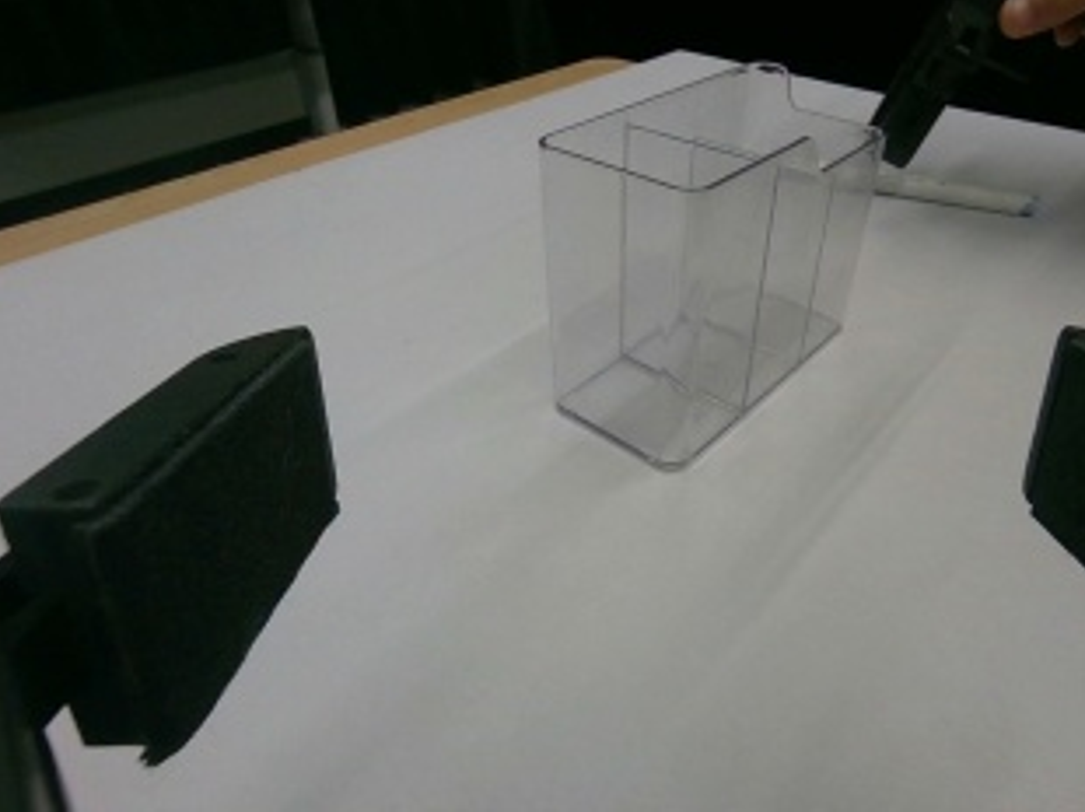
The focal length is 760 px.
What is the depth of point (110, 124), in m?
1.55
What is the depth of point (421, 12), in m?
2.13
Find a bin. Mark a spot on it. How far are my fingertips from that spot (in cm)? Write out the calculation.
Where the fingertips would meet: at (692, 435), depth ~ 11.2 cm
Bin: at (705, 271), depth ~ 21.8 cm
Forward = object depth - fingertip depth = 21.8 - 11.2 = 10.6 cm
Right of the fingertips ~ 1.4 cm
Down from the fingertips ~ -4.1 cm
Straight-line distance = sqrt(forward**2 + right**2 + down**2) = sqrt(10.6**2 + 1.4**2 + (-4.1)**2) = 11.5 cm
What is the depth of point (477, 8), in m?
2.29
